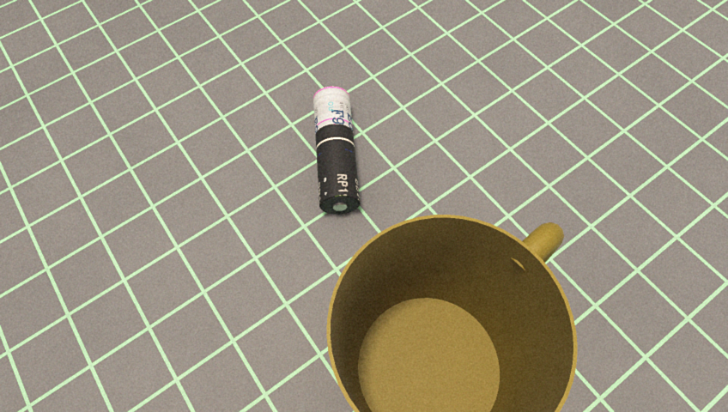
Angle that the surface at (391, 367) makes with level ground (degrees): 0 degrees
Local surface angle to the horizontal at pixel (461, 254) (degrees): 87 degrees
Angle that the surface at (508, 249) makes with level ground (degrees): 89 degrees
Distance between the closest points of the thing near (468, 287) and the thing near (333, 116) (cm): 5.1 centimetres
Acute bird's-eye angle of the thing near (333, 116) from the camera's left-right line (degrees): 85 degrees
